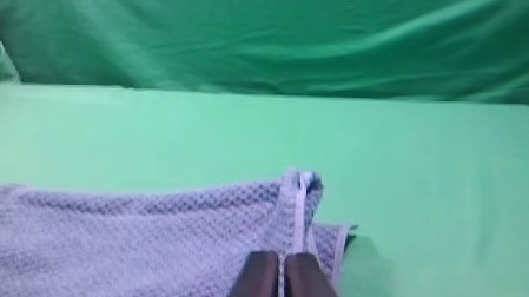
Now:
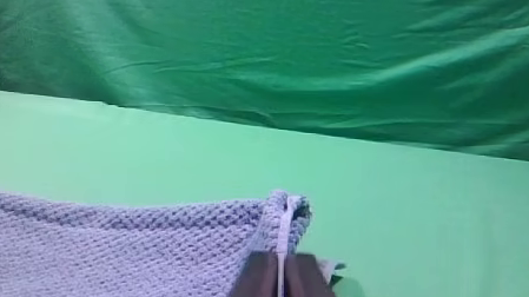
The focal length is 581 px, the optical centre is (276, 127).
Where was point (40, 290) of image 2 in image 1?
[95, 275]
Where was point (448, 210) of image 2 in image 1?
[449, 164]
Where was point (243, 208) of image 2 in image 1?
[261, 187]
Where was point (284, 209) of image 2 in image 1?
[298, 187]
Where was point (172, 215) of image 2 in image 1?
[200, 198]
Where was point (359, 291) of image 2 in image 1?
[372, 247]
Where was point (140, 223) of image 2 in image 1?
[173, 207]
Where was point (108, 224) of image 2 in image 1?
[145, 210]
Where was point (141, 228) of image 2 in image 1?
[174, 211]
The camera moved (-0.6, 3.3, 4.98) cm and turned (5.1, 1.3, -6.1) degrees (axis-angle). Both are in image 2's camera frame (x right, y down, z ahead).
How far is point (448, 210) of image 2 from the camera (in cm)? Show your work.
Match in image 1: (449, 164)
Lens distortion: small
With the camera's turn undone = (449, 164) rotated by (-5.1, -1.3, 6.1) degrees = (429, 234)
Parallax in y = 234 - 210 = 24 px
Pixels from centre = 234 - 127 = 107 px
Depth = (focal length * move down - pixels from centre * move ahead) / parallax = (581 * 3.3 - 107 * 4.98) / 24 = (1917.3 - 532.86) / 24 = 1384.44 / 24 = 57.7 cm
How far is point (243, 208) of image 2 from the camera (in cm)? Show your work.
Match in image 1: (261, 187)
Lens distortion: small
With the camera's turn undone = (261, 187) rotated by (-5.1, -1.3, 6.1) degrees = (238, 237)
Parallax in y = 237 - 208 = 29 px
Pixels from centre = 237 - 127 = 110 px
Depth = (focal length * move down - pixels from centre * move ahead) / parallax = (581 * 3.3 - 110 * 4.98) / 29 = (1917.3 - 547.8) / 29 = 1369.5 / 29 = 47.2 cm
